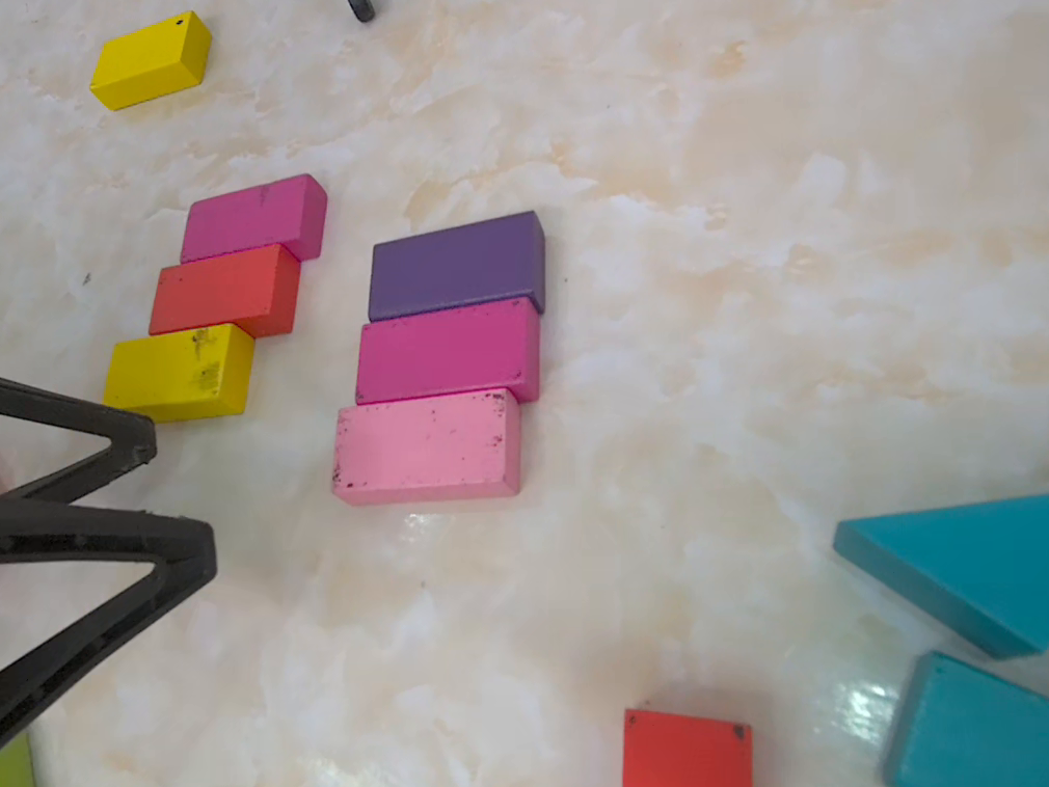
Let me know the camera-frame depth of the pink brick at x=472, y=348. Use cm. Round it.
22 cm
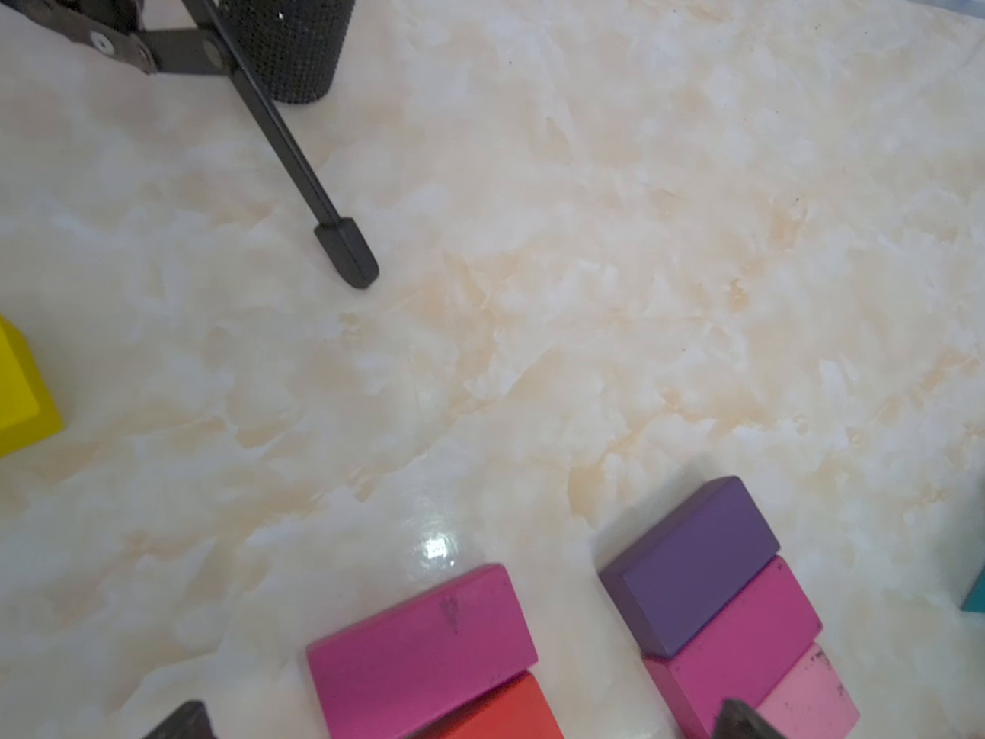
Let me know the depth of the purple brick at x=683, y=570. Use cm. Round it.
17 cm
